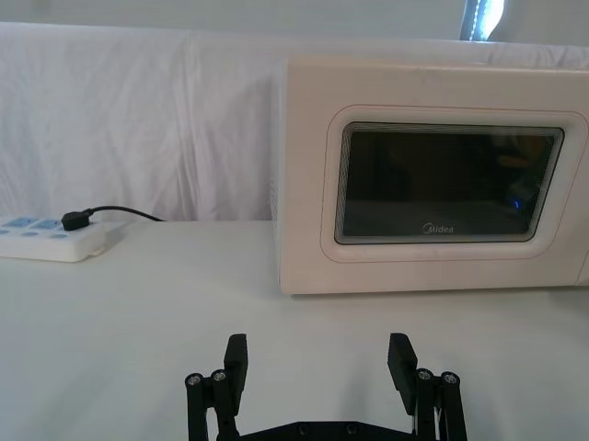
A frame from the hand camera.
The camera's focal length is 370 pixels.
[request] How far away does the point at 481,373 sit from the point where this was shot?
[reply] 30.8 cm, roughly.
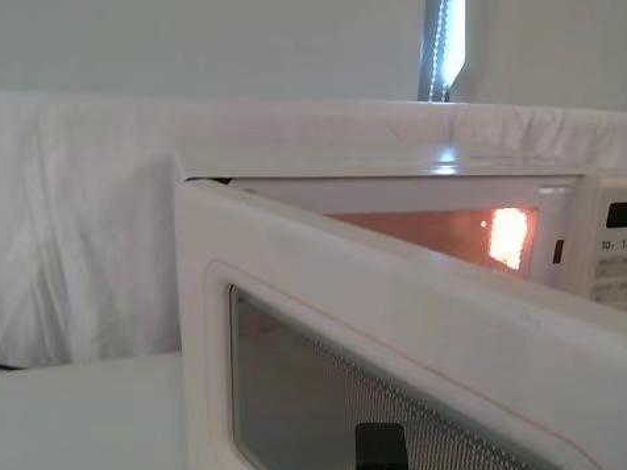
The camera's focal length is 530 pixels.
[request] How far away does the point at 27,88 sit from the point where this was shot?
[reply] 77.7 cm, roughly.
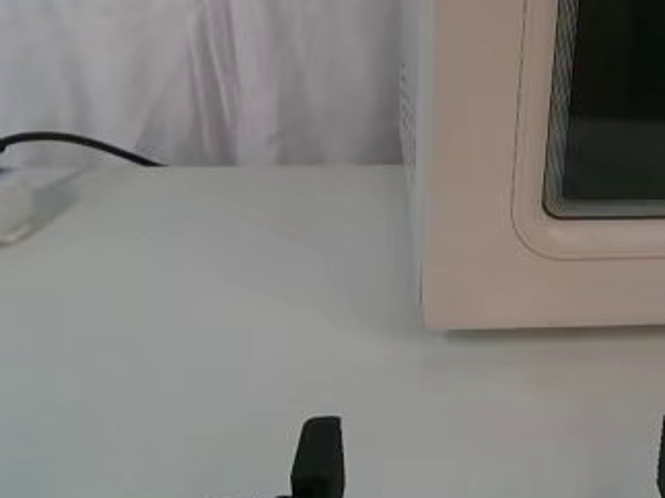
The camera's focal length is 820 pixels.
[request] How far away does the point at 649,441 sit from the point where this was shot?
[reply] 33.3 cm, roughly.
